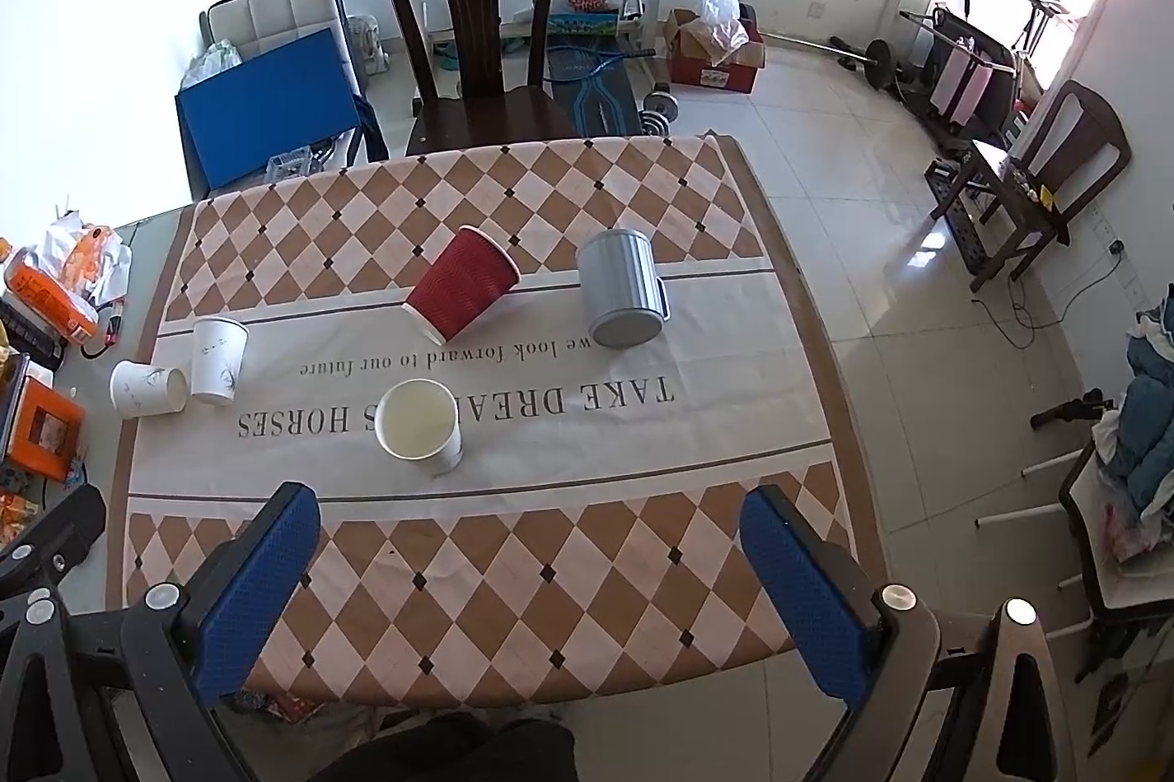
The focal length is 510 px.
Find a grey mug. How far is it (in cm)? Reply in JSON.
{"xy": [625, 305], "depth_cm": 48.9}
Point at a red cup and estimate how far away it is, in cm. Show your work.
Position in the image: (474, 272)
Opposite edges: (420, 324), (499, 245)
Size in pixels = √((499 - 420)² + (324 - 245)²) = 112 px
True size ≈ 11.6 cm
Depth = focal length × true size / size in pixels = 510 × 11.6 / 112 = 52.8 cm
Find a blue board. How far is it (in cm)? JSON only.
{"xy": [282, 100], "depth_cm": 109.8}
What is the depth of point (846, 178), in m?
1.713
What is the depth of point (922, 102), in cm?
193.2
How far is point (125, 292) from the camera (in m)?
0.630
